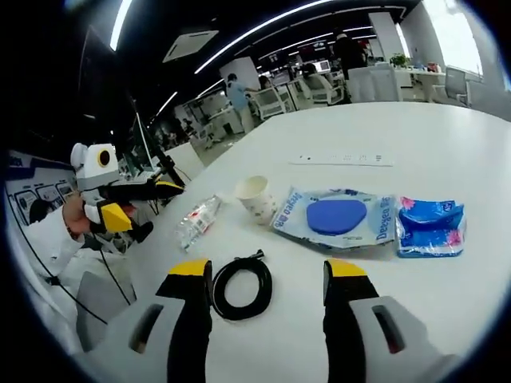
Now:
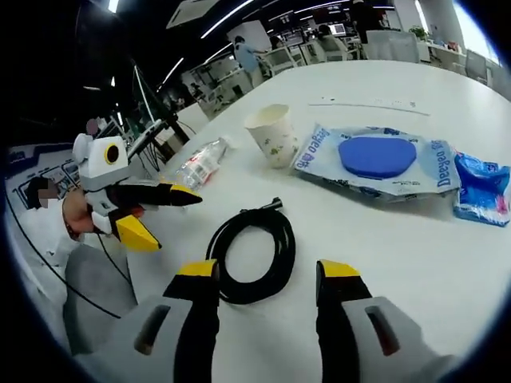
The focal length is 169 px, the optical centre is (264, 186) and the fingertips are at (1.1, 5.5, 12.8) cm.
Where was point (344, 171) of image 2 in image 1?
[309, 230]
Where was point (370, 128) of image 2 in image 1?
[334, 190]
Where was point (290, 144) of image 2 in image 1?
[269, 208]
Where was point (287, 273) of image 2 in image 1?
[267, 301]
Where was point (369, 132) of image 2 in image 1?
[332, 194]
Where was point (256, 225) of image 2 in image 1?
[246, 268]
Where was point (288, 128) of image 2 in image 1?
[267, 197]
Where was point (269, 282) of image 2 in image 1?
[255, 305]
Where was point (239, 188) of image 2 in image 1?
[232, 239]
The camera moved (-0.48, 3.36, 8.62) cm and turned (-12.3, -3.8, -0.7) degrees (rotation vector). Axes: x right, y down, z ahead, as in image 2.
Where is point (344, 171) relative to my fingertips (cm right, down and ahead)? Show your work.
Match in image 1: (309, 230)
Lens distortion: too large to triangulate
Depth ≈ 18.8 cm
Right of the camera ≈ 9.7 cm
Down from the camera ≈ -1.7 cm
From the fingertips = (right, down, depth) − fingertips = (9.7, -1.7, 18.8) − (1.1, 5.5, 12.8) = (8.6, -7.2, 6.0) cm
Is that point where the fingertips would close? no
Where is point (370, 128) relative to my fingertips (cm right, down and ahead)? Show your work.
Match in image 1: (334, 190)
Lens distortion: too large to triangulate
Depth ≈ 20.8 cm
Right of the camera ≈ 16.1 cm
Down from the camera ≈ -8.8 cm
From the fingertips = (right, down, depth) − fingertips = (16.1, -8.8, 20.8) − (1.1, 5.5, 12.8) = (15.0, -14.3, 8.0) cm
Is that point where the fingertips would close? no
